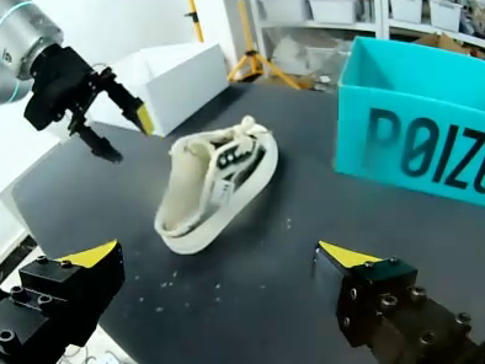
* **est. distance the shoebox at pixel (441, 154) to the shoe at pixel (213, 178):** 326 millimetres
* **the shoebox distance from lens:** 265 millimetres
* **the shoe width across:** 139 millimetres
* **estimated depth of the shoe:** 345 millimetres
